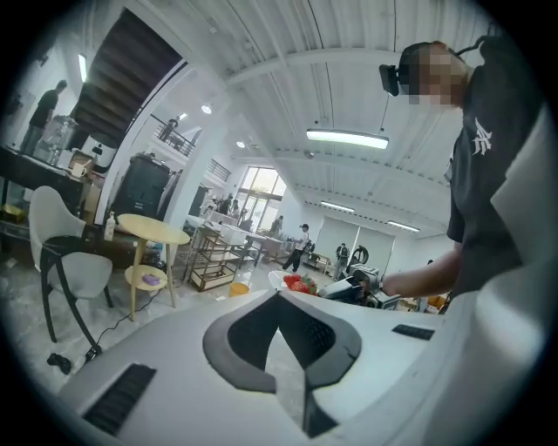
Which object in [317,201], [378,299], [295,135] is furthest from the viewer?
[317,201]

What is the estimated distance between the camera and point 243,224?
12.642 feet

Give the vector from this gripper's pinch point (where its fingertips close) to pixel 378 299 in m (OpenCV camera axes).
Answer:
(0.185, 0.094, 0.088)

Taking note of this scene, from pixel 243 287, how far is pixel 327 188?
3.659m

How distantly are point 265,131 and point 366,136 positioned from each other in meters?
1.845

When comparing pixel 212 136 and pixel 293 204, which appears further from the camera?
pixel 293 204

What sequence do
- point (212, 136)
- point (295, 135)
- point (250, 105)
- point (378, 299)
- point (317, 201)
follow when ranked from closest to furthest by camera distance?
point (378, 299) < point (212, 136) < point (250, 105) < point (295, 135) < point (317, 201)

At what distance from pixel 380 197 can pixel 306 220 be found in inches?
97.17

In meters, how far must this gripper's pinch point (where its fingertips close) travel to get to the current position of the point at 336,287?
0.196

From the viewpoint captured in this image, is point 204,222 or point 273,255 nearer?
point 204,222

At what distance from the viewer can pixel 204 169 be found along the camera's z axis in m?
1.512

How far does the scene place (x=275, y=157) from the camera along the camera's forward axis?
2867mm

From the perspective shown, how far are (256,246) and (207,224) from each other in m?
1.843

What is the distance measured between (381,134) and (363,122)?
34.2 cm

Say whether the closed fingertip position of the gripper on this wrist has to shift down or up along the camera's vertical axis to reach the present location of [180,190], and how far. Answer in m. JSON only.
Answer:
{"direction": "up", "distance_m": 0.448}

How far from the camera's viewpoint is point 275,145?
271.0cm

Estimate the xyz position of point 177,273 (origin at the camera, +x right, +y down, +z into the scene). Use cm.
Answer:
(-134.4, 66.2, 142.4)

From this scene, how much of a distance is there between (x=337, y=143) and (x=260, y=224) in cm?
348.8

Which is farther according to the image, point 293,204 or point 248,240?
point 293,204

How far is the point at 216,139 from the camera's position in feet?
4.943

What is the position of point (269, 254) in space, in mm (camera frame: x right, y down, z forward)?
(-276, 938, 3813)

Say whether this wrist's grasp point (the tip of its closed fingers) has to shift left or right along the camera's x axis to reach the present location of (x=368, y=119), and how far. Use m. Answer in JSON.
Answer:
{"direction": "right", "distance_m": 1.209}

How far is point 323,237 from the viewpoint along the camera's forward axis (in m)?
4.467

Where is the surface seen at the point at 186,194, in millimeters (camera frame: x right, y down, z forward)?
(-1143, -351, 1404)

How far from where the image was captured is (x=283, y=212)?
4.604 metres

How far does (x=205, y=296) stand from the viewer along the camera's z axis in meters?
1.282

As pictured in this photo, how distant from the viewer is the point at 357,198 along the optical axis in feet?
12.253
